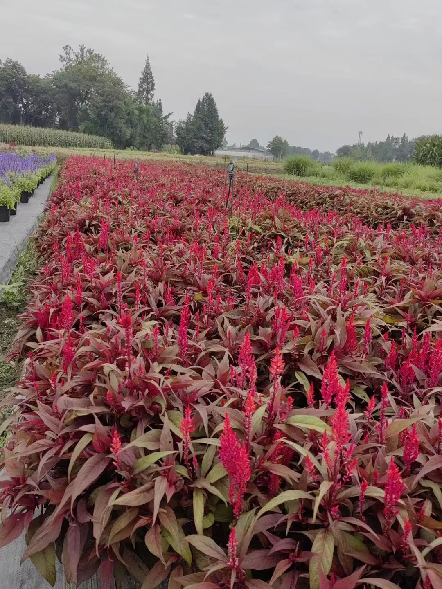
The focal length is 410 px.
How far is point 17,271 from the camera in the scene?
4629 mm

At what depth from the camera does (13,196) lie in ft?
23.4

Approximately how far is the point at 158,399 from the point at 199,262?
1.35 m

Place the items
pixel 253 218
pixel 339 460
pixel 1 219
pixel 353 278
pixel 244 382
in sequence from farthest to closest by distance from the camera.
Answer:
pixel 1 219
pixel 253 218
pixel 353 278
pixel 244 382
pixel 339 460

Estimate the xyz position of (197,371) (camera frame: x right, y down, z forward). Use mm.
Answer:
(-89, 286, 1532)

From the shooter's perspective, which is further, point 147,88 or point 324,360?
point 147,88

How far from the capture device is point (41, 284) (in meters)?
2.68

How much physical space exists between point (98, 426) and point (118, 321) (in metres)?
0.64

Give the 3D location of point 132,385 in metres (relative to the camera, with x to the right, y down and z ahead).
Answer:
(-0.26, 0.27, 1.21)

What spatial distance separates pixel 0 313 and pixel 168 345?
2.83m

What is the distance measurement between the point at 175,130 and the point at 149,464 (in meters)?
75.4

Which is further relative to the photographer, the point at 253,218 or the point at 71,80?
the point at 71,80

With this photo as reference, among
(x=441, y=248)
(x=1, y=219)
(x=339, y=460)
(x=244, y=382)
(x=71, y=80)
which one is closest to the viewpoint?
(x=339, y=460)

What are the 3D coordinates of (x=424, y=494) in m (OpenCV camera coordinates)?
(0.52, 0.51, 1.06)

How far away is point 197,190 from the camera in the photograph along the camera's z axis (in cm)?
612

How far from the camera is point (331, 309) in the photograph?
6.53 feet

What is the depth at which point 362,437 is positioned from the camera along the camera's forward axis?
52.7 inches

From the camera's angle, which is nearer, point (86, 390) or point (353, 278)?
point (86, 390)

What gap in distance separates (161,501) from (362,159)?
21784 millimetres

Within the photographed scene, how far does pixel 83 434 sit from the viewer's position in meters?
1.19

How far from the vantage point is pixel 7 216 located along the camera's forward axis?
687cm

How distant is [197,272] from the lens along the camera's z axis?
8.18 ft

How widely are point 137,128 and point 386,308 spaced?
190ft
